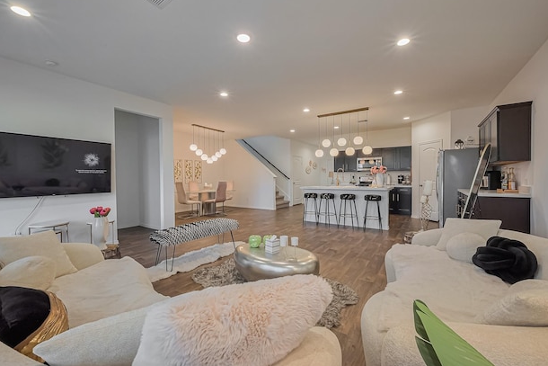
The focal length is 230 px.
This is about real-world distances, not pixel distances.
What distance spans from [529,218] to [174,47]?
5.20 metres

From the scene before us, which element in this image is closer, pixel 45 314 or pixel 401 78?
pixel 45 314

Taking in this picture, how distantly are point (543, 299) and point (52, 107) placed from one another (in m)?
5.30

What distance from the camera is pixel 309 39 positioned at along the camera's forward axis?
8.75 ft

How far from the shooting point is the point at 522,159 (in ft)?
10.6

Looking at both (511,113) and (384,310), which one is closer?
(384,310)

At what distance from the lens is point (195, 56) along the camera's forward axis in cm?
305

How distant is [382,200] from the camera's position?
554 centimetres

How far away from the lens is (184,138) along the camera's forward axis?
836 cm

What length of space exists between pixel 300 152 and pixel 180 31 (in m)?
8.12

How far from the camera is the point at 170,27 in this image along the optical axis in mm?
2439

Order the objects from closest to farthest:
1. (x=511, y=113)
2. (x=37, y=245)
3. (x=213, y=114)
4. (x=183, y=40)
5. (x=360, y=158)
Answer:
(x=37, y=245) → (x=183, y=40) → (x=511, y=113) → (x=213, y=114) → (x=360, y=158)

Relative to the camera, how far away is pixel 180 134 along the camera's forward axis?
26.9ft

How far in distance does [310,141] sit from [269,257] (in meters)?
8.68

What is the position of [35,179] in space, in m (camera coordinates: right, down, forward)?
(-3.42, -0.05, 3.27)

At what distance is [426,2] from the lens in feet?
6.92

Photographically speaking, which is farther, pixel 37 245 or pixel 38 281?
pixel 37 245

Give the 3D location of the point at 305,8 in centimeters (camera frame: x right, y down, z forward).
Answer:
(30, -167, 218)

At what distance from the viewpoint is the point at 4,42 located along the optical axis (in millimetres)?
2671

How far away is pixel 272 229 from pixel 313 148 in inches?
262

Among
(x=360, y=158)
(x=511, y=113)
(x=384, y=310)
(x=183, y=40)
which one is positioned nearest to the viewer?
(x=384, y=310)

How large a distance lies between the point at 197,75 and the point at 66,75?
2035 millimetres

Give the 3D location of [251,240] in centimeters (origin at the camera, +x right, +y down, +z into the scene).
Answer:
(-29, 72, 290)
